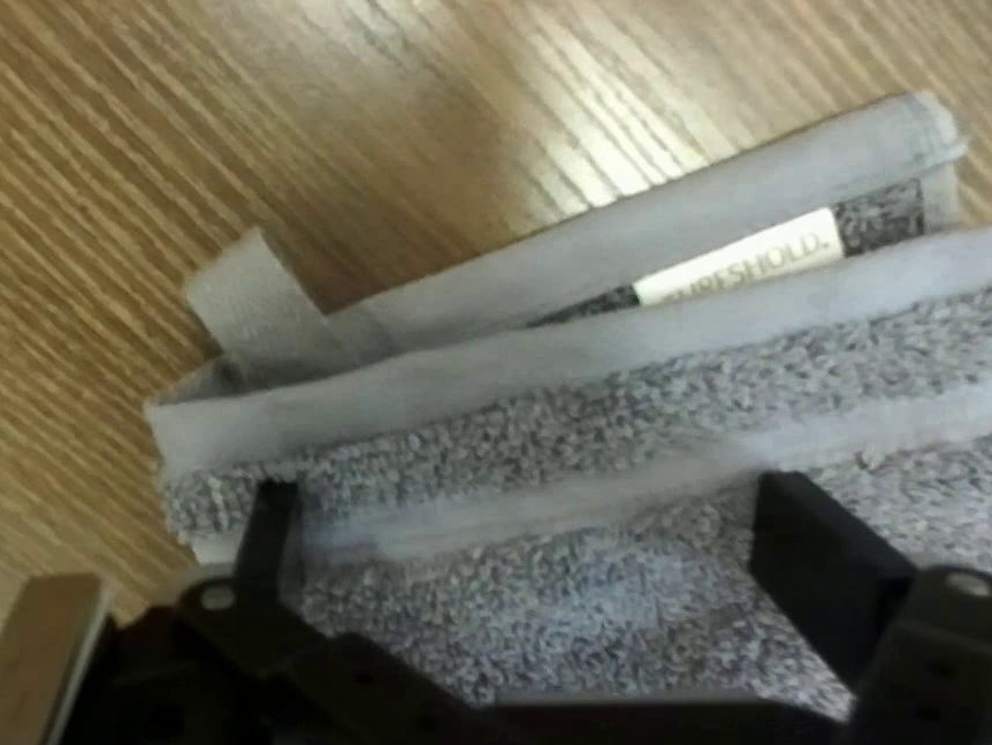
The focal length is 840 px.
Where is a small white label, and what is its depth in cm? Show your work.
Location: (794, 245)
Endpoints: (638, 298), (838, 231)
Apparent size = √((838 - 638)² + (298 - 231)²) = 211 px
Actual size ≈ 4.1 cm
Distance from the camera = focal length · actual size / apparent size = 840 · 4.1 / 211 = 16.3 cm
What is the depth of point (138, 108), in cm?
16.0
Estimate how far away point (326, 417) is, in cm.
15.9
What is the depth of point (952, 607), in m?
0.11
